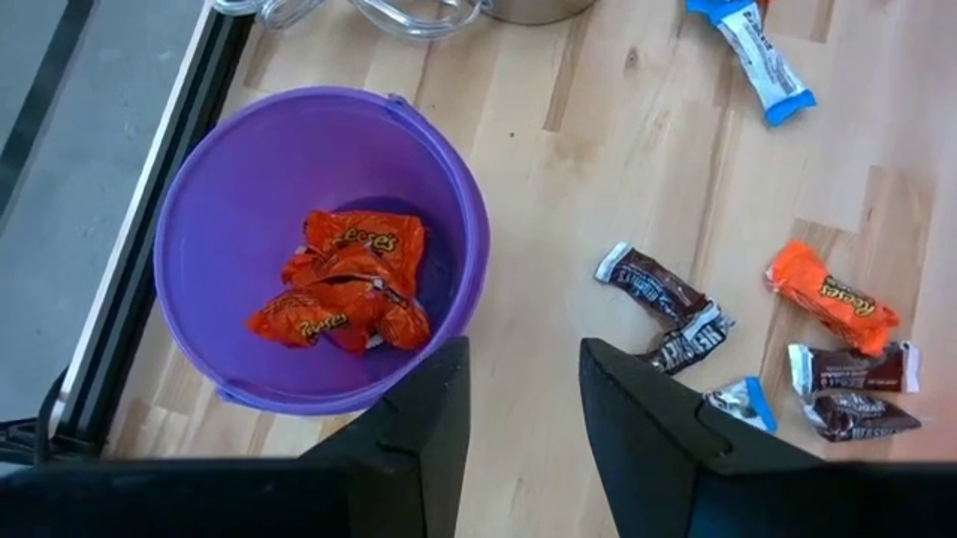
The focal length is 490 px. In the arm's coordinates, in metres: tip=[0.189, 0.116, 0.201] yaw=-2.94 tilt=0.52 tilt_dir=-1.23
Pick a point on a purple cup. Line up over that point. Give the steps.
Purple cup: at (201, 224)
Spot straight below the gripper: (525, 356)
Offset right in the image ≈ -0.156 m
Offset up in the image ≈ 0.062 m
Image right, in the arm's axes = (cos(yaw), sin(yaw)) = (cos(-2.94), sin(-2.94)) = (-0.980, -0.200)
Image up, in the arm's axes = (-sin(yaw), cos(yaw)) = (0.200, -0.980)
Move = offset right * image right + offset up * image up = -0.156 * (-0.980, -0.200) + 0.062 * (0.200, -0.980) = (0.165, -0.030) m
Target = tip + move = (0.189, 0.116) + (0.165, -0.030) = (0.354, 0.086) m
Length of the move = sqrt(0.165^2 + (-0.030)^2) = 0.168 m
Already lined up (within 0.02 m)? 0.168 >= 0.02, so no
